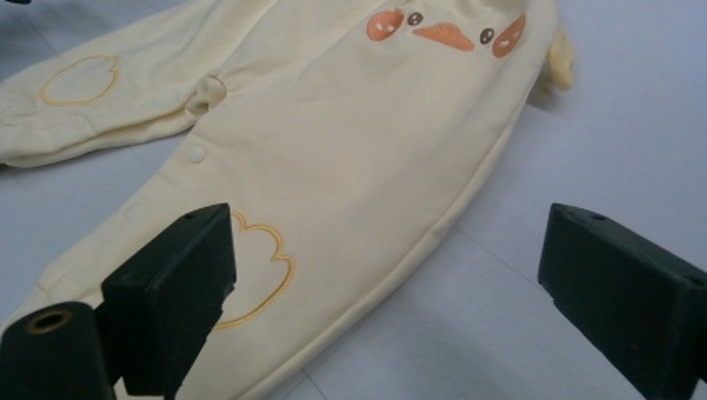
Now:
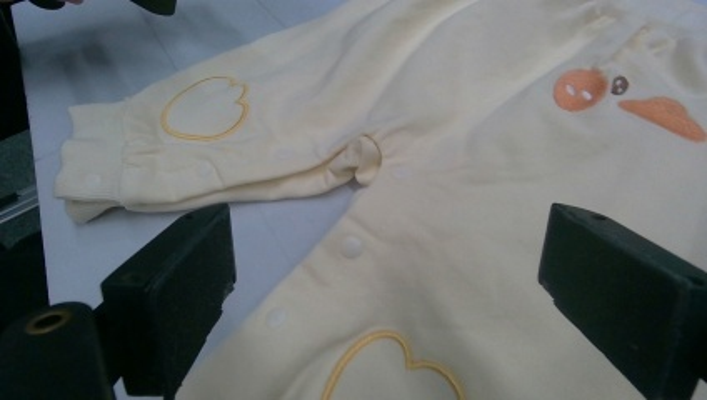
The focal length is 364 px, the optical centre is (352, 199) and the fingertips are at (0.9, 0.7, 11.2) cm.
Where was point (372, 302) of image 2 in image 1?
[213, 191]
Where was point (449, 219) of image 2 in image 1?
[277, 126]
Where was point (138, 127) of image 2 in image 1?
[16, 99]
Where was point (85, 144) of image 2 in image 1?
out of view
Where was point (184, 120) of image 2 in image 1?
[62, 92]
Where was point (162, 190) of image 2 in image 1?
[38, 142]
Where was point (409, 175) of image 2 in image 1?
[247, 100]
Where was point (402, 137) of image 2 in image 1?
[244, 76]
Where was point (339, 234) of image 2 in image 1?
[186, 146]
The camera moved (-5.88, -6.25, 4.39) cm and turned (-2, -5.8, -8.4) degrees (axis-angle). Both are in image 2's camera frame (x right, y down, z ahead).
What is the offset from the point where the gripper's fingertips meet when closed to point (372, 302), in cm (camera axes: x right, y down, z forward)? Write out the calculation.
Match in image 1: (213, 191)
Lens distortion: small
Without the rotation = (213, 191) rotated by (2, 5.8, 8.4) degrees = (257, 162)
Disparity in y = 162 - 302 = -140 px
Pixels from centre = 162 - 199 = -37 px
Depth = (focal length × move down - pixels from centre × move ahead) / disparity = (364 × (-6.25) - (-37) × 4.39) / (-140) = (-2275 - (-162.43)) / (-140) = -2112.57 / (-140) = 15.1 cm
Right of the camera = (x - centre x) × depth / focal length = (372 - 352) × 15.1 / 364 = 0.8 cm
Down from the camera = (y - centre y) × depth / focal length = (302 - 199) × 15.1 / 364 = 4.3 cm
Offset = (right, down, depth) - fingertips = (0.8, 4.3, 15.1) - (0.9, 0.7, 11.2) = (-0.1, 3.6, 3.9) cm
Would the fingertips close on that exact spot? no
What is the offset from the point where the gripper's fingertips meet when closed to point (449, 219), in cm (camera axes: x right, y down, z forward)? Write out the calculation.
Match in image 1: (277, 126)
Lens distortion: small
Without the rotation = (277, 126) rotated by (2, 5.8, 8.4) degrees = (326, 106)
Disparity in x = 326 - 449 = -123 px
Pixels from centre = 326 - 352 = -26 px
Depth = (focal length × move right - pixels from centre × move ahead) / disparity = (364 × (-5.88) - (-26) × 4.39) / (-123) = (-2140.32 - (-114.14)) / (-123) = -2026.18 / (-123) = 16.5 cm
Right of the camera = (x - centre x) × depth / focal length = (449 - 352) × 16.5 / 364 = 4.4 cm
Down from the camera = (y - centre y) × depth / focal length = (219 - 199) × 16.5 / 364 = 0.9 cm
Offset = (right, down, depth) - fingertips = (4.4, 0.9, 16.5) - (0.9, 0.7, 11.2) = (3.5, 0.2, 5.3) cm
Would the fingertips close on that exact spot? no
